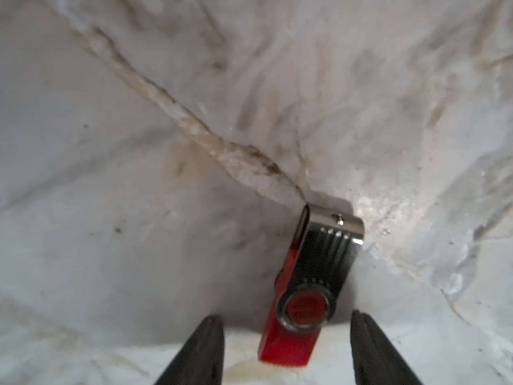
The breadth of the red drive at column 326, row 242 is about 19 millimeters.
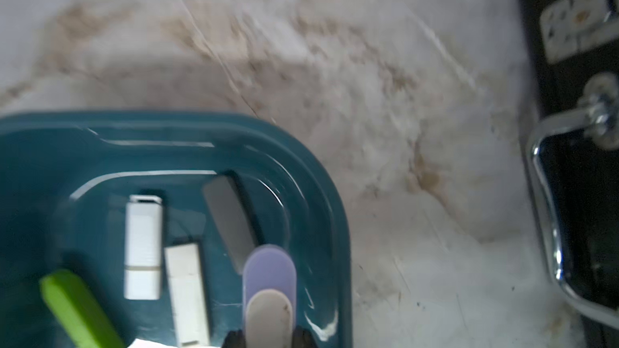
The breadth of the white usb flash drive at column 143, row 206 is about 21 millimeters.
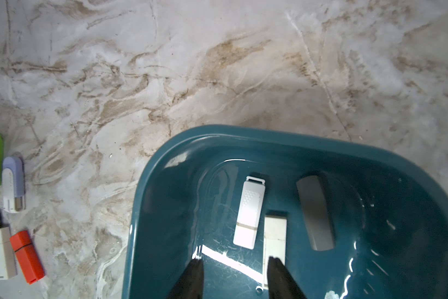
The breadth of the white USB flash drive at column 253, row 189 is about 18 millimeters.
